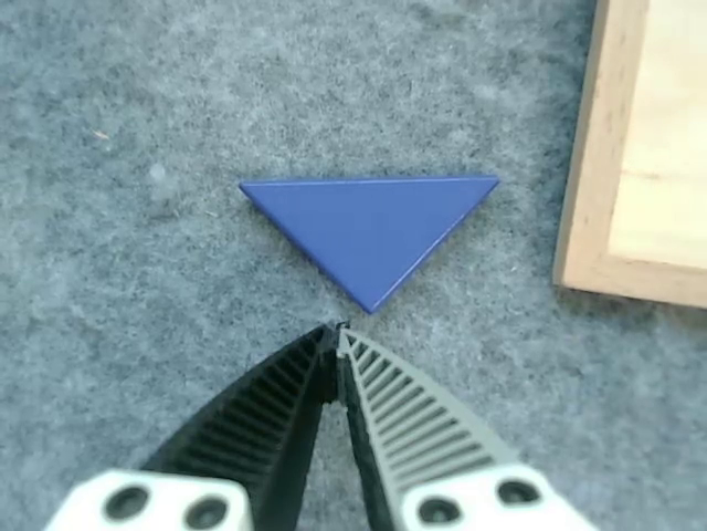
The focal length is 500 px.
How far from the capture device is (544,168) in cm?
12.5

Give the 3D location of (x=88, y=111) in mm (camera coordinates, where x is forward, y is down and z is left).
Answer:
(131, -41, 69)

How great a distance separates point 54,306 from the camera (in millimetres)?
130

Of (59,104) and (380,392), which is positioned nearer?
(380,392)

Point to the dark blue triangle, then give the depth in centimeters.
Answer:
[370,227], 11.6 centimeters

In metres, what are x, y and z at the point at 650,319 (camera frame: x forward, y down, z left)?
(0.123, 0.013, -0.073)

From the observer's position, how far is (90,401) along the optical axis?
0.129 metres

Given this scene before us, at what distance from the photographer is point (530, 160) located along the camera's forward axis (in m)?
0.126

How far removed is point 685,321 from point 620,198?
1.39 inches

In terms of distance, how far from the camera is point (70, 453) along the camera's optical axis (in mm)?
129

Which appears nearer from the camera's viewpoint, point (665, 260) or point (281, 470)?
point (281, 470)

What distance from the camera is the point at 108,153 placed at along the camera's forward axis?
131 mm

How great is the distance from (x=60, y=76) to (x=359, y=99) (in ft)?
0.261

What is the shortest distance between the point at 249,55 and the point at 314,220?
1.92 inches

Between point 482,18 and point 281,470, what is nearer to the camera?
point 281,470

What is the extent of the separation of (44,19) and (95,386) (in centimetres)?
9.8

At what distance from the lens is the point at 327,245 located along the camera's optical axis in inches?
4.63

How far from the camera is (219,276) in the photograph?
12.8 cm
